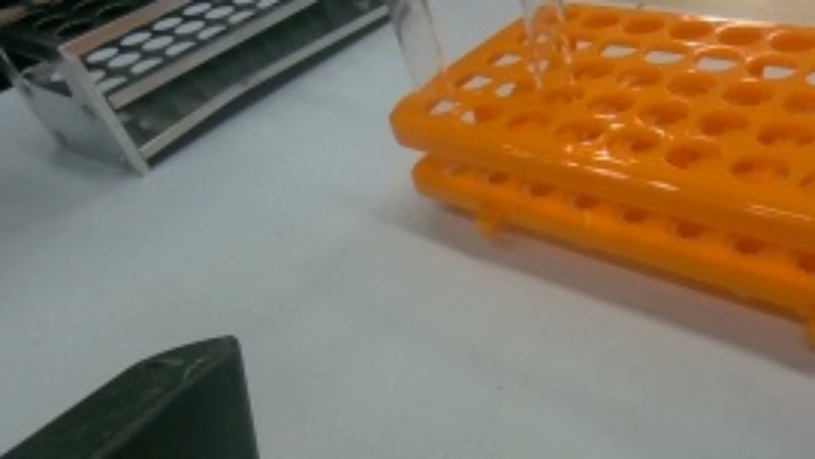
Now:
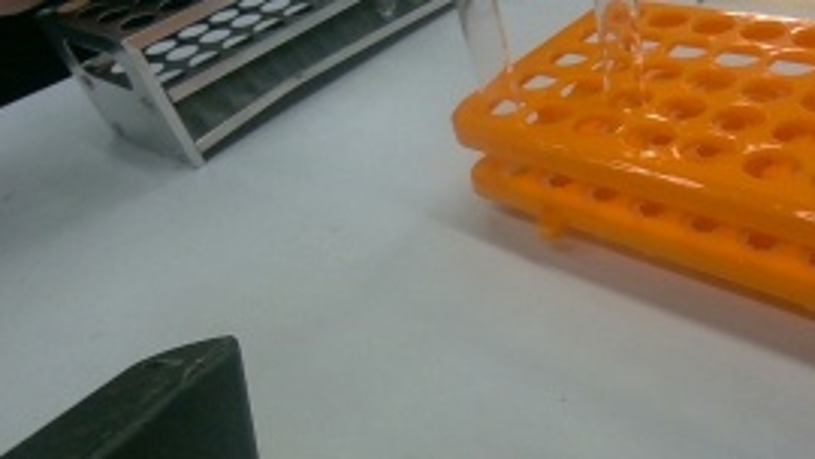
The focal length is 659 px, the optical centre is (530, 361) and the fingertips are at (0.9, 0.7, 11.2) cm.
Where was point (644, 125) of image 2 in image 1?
[577, 121]
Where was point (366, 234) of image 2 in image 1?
[310, 234]
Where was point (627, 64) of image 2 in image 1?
[558, 64]
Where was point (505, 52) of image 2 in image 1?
[439, 55]
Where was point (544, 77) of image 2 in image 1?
[482, 77]
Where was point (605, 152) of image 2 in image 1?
[540, 148]
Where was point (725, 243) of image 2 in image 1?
[656, 232]
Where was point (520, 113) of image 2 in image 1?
[456, 112]
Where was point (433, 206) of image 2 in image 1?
[375, 206]
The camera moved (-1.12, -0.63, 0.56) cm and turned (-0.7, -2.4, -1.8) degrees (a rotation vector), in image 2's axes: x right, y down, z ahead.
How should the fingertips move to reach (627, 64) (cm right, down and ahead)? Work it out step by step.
In image 1: (558, 64)
Lens distortion: small
With the camera's turn undone = (558, 64) rotated by (0.7, 2.4, 1.8) degrees = (595, 55)
Shift in x = 595 - 627 = -32 px
Pixels from centre = 595 - 530 = 65 px
Depth = (focal length * move right - pixels from centre * move ahead) / shift = (659 * (-1.12) - 65 * 0.56) / (-32) = (-738.08 - 36.4) / (-32) = -774.48 / (-32) = 24.2 cm
Right of the camera = (x - centre x) * depth / focal length = (627 - 530) * 24.2 / 659 = 3.6 cm
Down from the camera = (y - centre y) * depth / focal length = (64 - 361) * 24.2 / 659 = -10.9 cm
From the fingertips = (right, down, depth) - fingertips = (3.6, -10.9, 24.2) - (0.9, 0.7, 11.2) = (2.7, -11.6, 13.0) cm
If I closed now, would that point be between the fingertips? no
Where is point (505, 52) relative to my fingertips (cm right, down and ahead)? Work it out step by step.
In image 1: (439, 55)
Lens distortion: small
With the camera's turn undone = (439, 55) rotated by (0.7, 2.4, 1.8) degrees = (476, 44)
Shift in x = 476 - 505 = -29 px
Pixels from centre = 476 - 530 = -54 px
Depth = (focal length * move right - pixels from centre * move ahead) / shift = (659 * (-1.12) - (-54) * 0.56) / (-29) = (-738.08 - (-30.24)) / (-29) = -707.84 / (-29) = 24.4 cm
Right of the camera = (x - centre x) * depth / focal length = (505 - 530) * 24.4 / 659 = -0.9 cm
Down from the camera = (y - centre y) * depth / focal length = (52 - 361) * 24.4 / 659 = -11.4 cm
From the fingertips = (right, down, depth) - fingertips = (-0.9, -11.4, 24.4) - (0.9, 0.7, 11.2) = (-1.8, -12.1, 13.2) cm
If I closed now, would that point be between the fingertips? no
